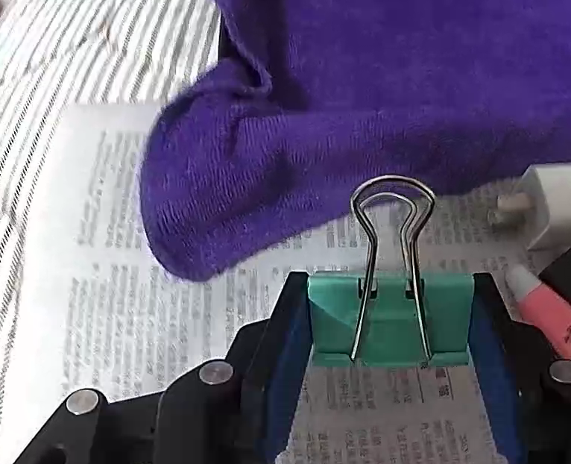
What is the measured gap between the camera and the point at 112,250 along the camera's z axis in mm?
166

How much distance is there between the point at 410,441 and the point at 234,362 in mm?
78

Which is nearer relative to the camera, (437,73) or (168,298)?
(168,298)

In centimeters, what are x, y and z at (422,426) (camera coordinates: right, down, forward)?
(4.0, 6.4, 13.4)

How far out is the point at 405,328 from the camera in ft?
0.362

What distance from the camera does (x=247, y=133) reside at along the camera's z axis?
142 millimetres

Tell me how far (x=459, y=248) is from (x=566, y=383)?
10.1 cm

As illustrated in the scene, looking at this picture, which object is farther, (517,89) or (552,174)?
(517,89)

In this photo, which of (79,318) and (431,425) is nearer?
(431,425)

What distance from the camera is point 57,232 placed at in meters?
0.170

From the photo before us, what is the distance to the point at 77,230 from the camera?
170 millimetres

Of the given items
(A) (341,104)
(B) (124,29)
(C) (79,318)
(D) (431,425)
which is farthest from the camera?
(B) (124,29)

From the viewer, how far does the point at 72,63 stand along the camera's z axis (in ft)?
0.717

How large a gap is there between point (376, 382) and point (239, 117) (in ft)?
0.313

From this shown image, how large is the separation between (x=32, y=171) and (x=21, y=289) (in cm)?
5.6

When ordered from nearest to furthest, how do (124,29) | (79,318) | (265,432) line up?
1. (265,432)
2. (79,318)
3. (124,29)

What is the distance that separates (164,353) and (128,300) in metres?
0.024

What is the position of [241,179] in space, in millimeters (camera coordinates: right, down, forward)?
(-14, -16, 142)

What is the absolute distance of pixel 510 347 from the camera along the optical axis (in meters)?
0.078

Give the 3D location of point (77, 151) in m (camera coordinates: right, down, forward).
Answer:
(-0.094, -0.031, 0.186)

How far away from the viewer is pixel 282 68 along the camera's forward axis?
7.70 inches

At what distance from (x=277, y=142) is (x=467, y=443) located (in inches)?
4.50

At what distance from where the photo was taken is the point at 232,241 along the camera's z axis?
15.7cm
